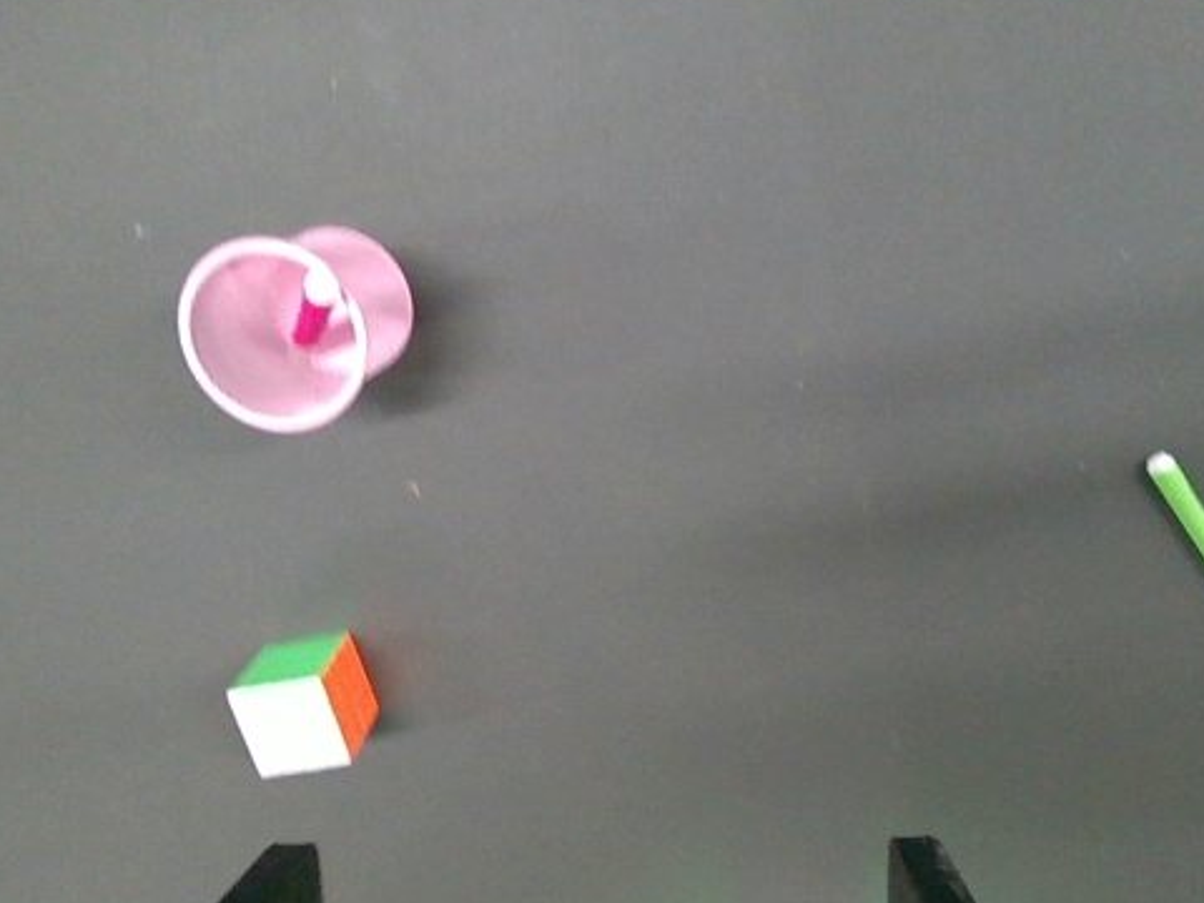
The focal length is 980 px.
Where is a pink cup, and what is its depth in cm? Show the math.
Pixel: (252, 349)
Endpoints: (183, 346), (412, 315)
Apparent span = √((412 - 183)² + (346 - 315)²) = 231 px
Actual span ≈ 11.9 cm
Depth = focal length · actual span / apparent span = 980 · 11.9 / 231 = 50.5 cm
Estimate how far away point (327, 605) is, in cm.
62.4
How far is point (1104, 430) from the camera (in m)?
0.569
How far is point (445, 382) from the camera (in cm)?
56.6
